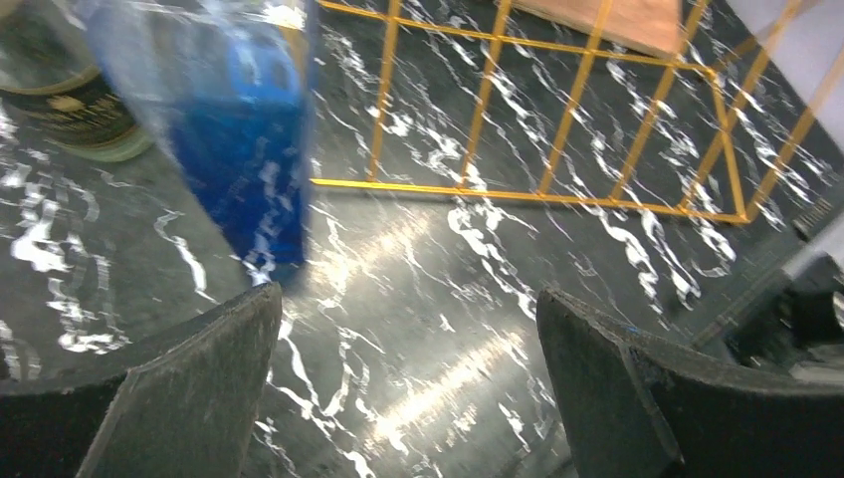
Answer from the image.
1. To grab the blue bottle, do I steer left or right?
Left.
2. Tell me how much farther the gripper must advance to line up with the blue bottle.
Approx. 3.6 cm.
